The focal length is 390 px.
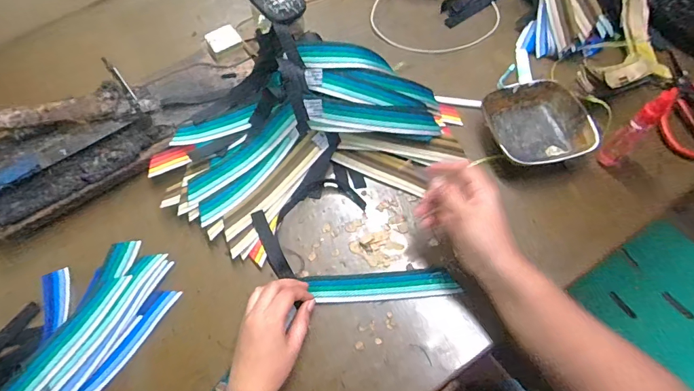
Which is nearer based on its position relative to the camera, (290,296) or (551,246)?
(290,296)

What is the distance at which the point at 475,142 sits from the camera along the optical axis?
1.851ft

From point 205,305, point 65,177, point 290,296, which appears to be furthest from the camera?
point 65,177

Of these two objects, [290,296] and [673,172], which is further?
[673,172]

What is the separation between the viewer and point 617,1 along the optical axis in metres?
0.610

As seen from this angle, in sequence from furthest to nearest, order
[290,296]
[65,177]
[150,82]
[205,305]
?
[150,82] > [65,177] > [205,305] > [290,296]

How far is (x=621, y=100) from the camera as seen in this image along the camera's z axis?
54.7 cm

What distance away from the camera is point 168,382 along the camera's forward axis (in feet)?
1.414

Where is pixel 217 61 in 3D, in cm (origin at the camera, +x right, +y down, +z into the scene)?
(-20.7, -21.3, 61.0)

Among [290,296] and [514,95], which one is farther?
[514,95]

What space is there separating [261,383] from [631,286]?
0.754 metres

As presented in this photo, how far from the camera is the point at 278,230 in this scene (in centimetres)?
50.1

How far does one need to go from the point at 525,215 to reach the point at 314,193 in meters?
0.278

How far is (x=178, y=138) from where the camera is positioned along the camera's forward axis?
20.97 inches

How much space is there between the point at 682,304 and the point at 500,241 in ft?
2.045

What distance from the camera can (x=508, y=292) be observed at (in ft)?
1.277

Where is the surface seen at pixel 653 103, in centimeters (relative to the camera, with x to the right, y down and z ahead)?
(34.7, -10.4, 45.3)

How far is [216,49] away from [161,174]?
0.225 metres

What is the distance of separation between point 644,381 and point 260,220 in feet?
1.396

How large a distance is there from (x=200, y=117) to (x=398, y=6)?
0.412m

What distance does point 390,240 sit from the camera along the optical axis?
1.624 ft

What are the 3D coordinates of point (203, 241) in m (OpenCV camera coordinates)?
(-0.189, 0.061, 0.501)

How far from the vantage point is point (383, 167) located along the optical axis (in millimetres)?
541
